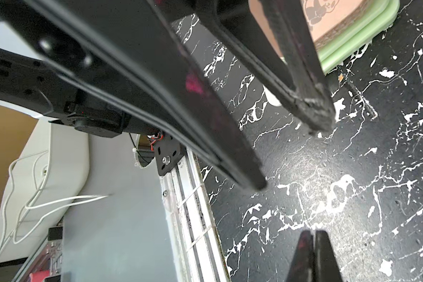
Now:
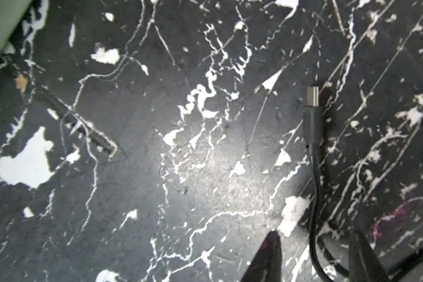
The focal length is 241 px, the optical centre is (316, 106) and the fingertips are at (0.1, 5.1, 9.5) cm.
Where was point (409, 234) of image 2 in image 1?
out of view
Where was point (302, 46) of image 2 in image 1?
out of view
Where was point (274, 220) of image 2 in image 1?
out of view
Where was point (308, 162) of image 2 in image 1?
out of view
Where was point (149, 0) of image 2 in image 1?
[418, 53]
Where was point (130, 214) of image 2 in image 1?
[372, 149]
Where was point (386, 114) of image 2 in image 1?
out of view
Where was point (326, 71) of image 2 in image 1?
out of view
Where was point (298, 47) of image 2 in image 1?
out of view
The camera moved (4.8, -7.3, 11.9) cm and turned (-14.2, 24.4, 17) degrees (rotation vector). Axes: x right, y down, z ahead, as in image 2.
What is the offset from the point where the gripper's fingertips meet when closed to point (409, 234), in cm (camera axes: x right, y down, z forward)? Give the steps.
Match in image 1: out of view, so can't triangulate
Depth ≈ 10.5 cm
Right of the camera ≈ 4.1 cm
Down from the camera ≈ 5.2 cm
Offset = (right, down, depth) - fingertips = (4.1, 5.2, 10.5) - (0.1, 5.1, 9.5) = (4.0, 0.1, 1.0) cm
If I closed now, would that point be between the fingertips? maybe
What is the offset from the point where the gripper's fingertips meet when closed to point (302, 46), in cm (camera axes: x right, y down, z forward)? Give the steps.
Match in image 1: out of view, so can't triangulate
Depth ≈ 10.2 cm
Right of the camera = (x - centre x) * depth / focal length = (302 - 316) * 10.2 / 241 = -0.6 cm
Down from the camera = (y - centre y) * depth / focal length = (46 - 106) * 10.2 / 241 = -2.5 cm
Offset = (right, down, depth) - fingertips = (-0.6, -2.5, 10.2) - (0.1, 5.1, 9.5) = (-0.7, -7.6, 0.7) cm
If I closed now, would that point be between the fingertips? no
